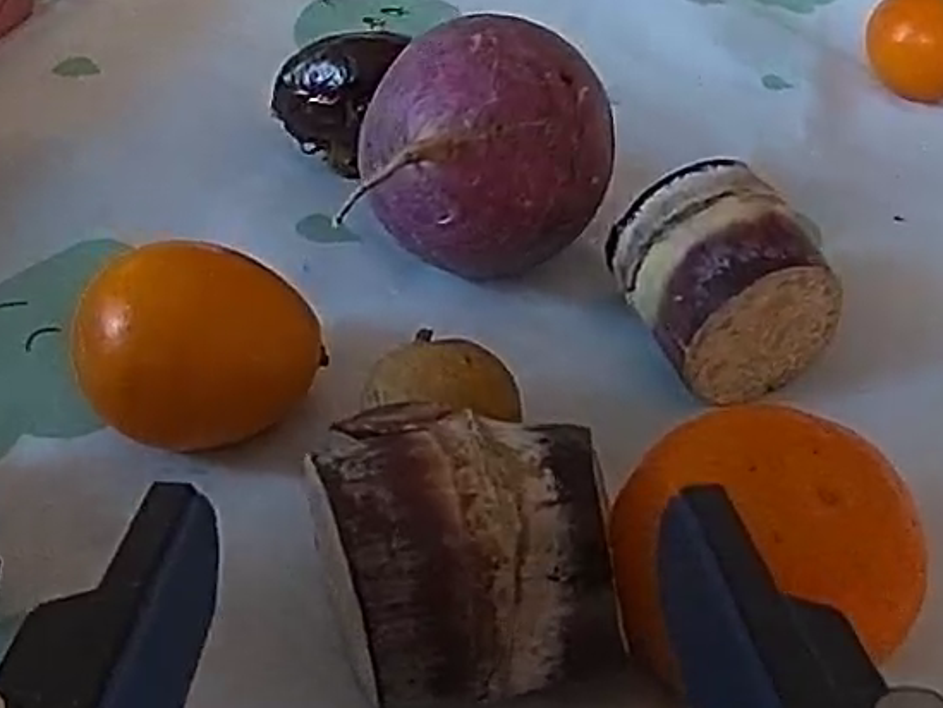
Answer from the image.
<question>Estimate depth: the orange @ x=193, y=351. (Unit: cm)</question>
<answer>about 16.3 cm</answer>
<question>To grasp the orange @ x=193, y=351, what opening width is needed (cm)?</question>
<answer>about 4.0 cm</answer>
